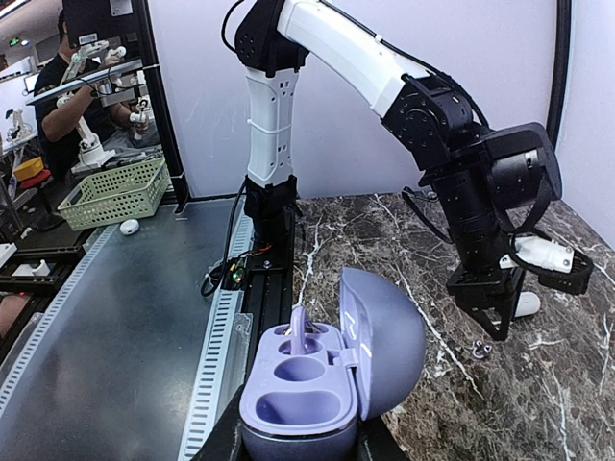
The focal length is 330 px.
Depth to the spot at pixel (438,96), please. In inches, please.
Roughly 10.3 inches from the viewpoint.
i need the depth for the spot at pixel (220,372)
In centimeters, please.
40.5 centimeters.
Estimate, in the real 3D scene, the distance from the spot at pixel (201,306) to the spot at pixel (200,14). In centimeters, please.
Straight line: 59.9 centimeters.
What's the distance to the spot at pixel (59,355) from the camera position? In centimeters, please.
Approximately 42.5 centimeters.
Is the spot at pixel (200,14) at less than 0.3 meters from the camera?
No.
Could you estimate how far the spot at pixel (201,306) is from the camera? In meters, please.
Around 0.513 meters.
